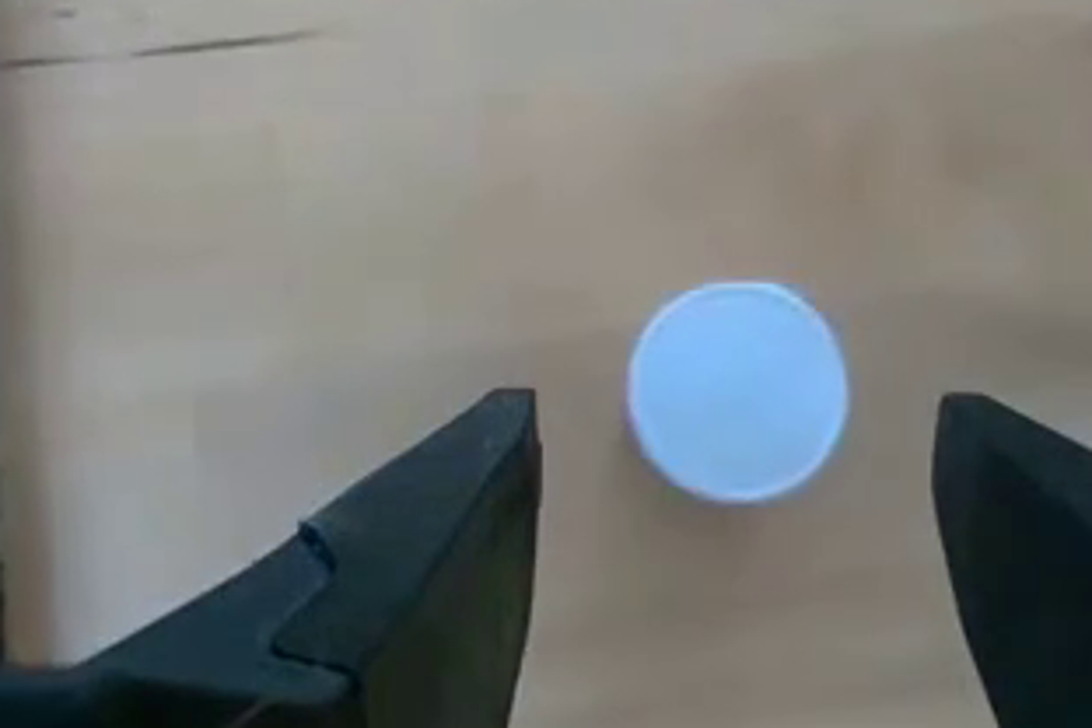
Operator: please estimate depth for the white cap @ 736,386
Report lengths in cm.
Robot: The camera is 13.4 cm from the white cap @ 736,386.
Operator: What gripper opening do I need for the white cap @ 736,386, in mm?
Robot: It measures about 26 mm.
